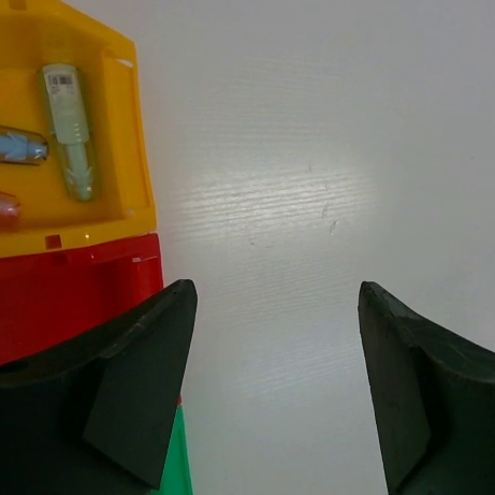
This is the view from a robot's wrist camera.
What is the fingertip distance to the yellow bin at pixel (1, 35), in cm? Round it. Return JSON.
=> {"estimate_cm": 20}
